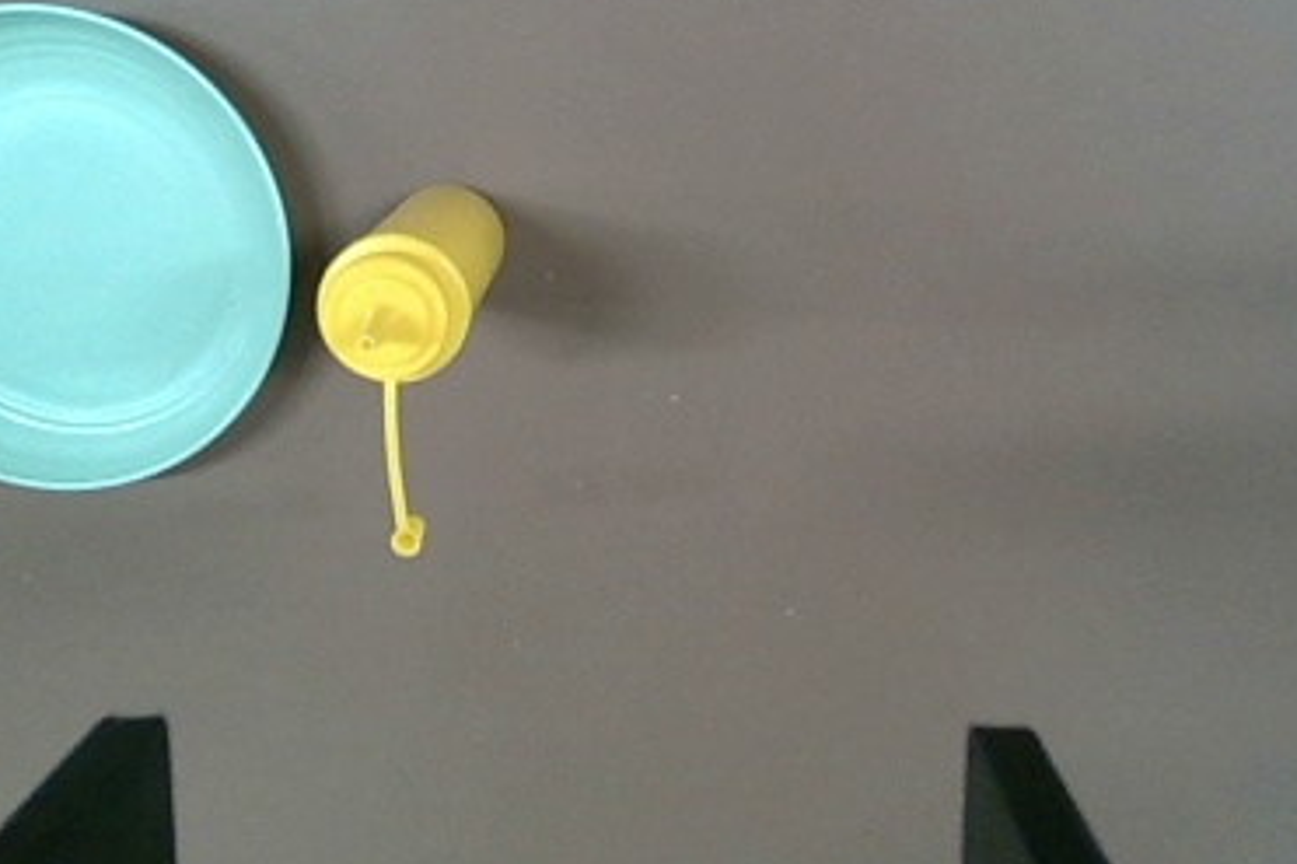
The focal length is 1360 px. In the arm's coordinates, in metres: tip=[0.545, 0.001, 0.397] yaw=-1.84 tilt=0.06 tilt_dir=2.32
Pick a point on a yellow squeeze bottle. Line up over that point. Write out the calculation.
Yellow squeeze bottle: at (400, 292)
Where the gripper would land: (665, 243)
Error right in the image: about -0.076 m
Error up in the image: about 0.009 m, after correcting for the viewing angle (in raw pixels, the point is below the landing spot)
Image right, in the arm's axes = (cos(yaw), sin(yaw)) = (cos(-1.84), sin(-1.84)) = (-0.266, -0.964)
Image up, in the arm's axes = (-sin(yaw), cos(yaw)) = (0.964, -0.266)
Move = error right * image right + error up * image up = -0.076 * (-0.266, -0.964) + 0.009 * (0.964, -0.266) = (0.029, 0.071) m
Target = tip + move = (0.545, 0.001) + (0.029, 0.071) = (0.574, 0.072) m
Length of the move = sqrt(0.029^2 + 0.071^2) = 0.077 m
Already lined up (within 0.02 m)? 0.077 >= 0.02, so no
